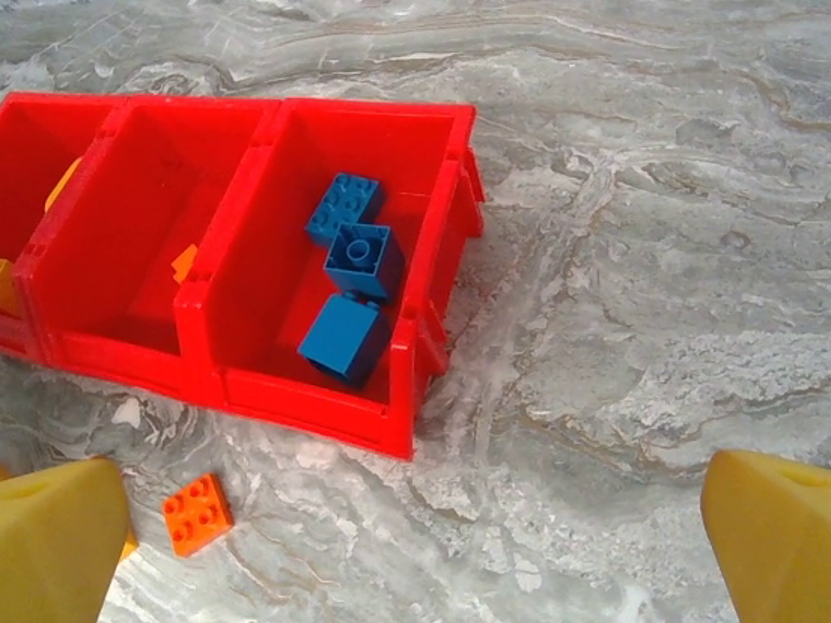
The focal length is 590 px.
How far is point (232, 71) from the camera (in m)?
0.510
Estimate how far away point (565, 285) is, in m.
0.336
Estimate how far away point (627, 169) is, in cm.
36.2
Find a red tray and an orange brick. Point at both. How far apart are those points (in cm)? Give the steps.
Red tray: pixel (113, 217), depth: about 38.2 cm
Orange brick: pixel (197, 510), depth: about 31.6 cm
Offset across the image: about 18.2 cm
Depth offset = 38.2 - 31.6 = 6.6 cm
Total distance = sqrt(offset across the image^2 + depth offset^2) = sqrt(18.2^2 + 6.6^2) = 19.4 cm
